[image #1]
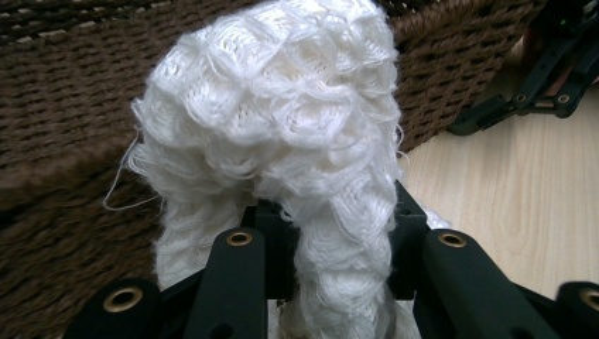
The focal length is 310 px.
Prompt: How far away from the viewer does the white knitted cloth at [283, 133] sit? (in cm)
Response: 6.6cm

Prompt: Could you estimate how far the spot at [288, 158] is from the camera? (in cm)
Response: 6.9cm

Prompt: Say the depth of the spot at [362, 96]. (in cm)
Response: 7.3cm

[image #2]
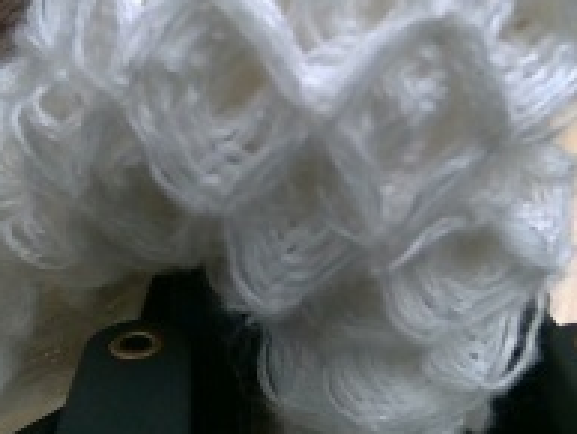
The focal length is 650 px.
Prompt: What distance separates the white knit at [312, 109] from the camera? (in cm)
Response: 5.5cm

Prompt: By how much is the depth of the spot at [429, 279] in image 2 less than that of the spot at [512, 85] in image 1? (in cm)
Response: 21.1cm

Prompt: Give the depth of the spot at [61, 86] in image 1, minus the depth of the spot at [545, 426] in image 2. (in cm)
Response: 17.5cm

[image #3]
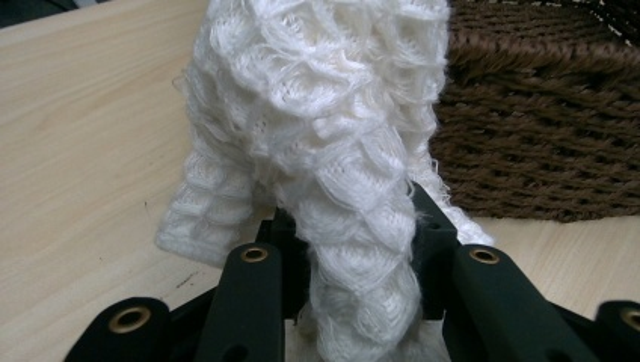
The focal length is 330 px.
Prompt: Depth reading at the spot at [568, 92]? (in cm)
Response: 11.9cm

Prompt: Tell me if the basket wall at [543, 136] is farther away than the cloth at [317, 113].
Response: Yes

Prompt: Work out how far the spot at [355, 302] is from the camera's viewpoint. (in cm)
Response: 6.9cm

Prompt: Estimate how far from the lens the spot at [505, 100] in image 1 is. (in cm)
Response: 21.2cm

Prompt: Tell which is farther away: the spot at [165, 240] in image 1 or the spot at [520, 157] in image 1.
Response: The spot at [520, 157] in image 1

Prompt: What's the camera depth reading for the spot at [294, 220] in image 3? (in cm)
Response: 7.7cm

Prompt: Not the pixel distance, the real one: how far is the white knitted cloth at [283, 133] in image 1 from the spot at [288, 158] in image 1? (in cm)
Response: 0.6cm

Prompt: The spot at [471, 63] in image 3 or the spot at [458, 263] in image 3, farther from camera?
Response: The spot at [471, 63] in image 3

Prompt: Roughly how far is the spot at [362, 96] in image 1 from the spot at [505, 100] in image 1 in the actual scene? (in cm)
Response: 19.2cm

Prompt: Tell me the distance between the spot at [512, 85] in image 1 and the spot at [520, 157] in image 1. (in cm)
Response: 8.1cm

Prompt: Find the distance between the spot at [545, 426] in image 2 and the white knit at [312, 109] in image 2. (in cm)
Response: 4.6cm

